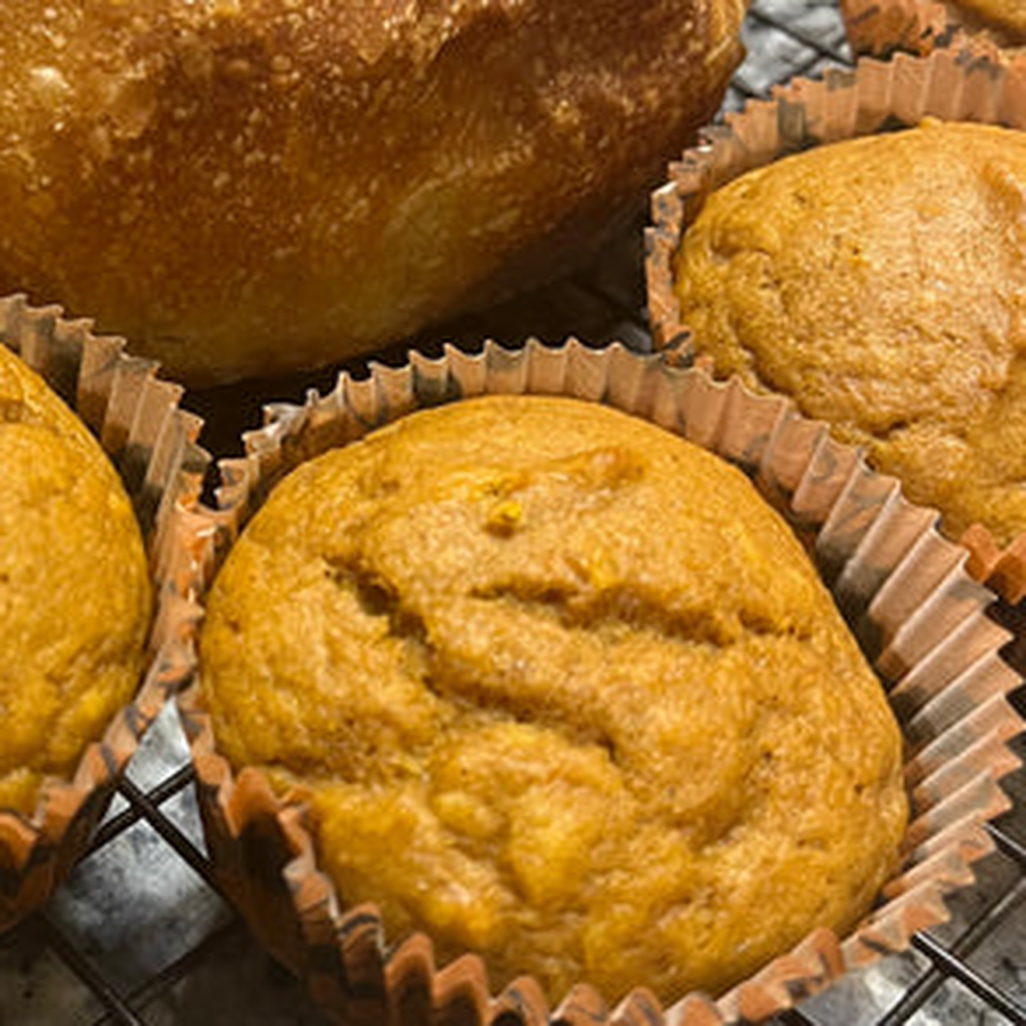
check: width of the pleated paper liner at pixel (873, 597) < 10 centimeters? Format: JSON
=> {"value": true}
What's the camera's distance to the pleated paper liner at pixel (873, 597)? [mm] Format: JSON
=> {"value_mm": 294}
